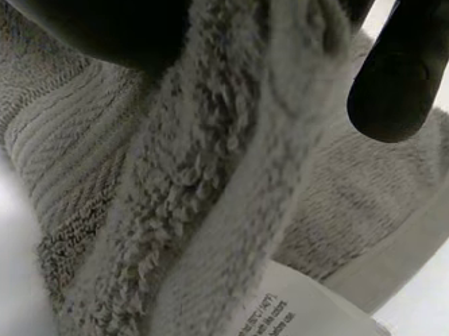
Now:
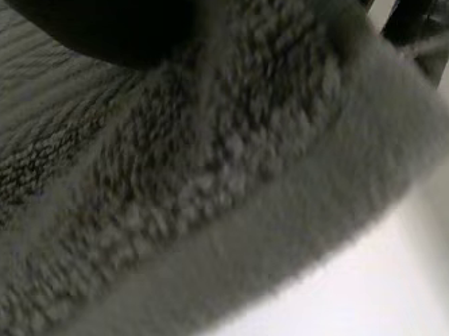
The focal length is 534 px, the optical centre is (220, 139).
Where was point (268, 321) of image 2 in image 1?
out of view
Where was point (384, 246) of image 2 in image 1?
out of view
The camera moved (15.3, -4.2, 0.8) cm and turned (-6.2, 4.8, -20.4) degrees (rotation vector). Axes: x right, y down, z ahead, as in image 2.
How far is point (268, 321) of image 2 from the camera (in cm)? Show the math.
Same point in image 1: out of view, so can't triangulate
Depth by eye ≈ 37.8 cm
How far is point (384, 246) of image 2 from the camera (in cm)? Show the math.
Same point in image 1: out of view, so can't triangulate
Depth by eye ≈ 55.2 cm
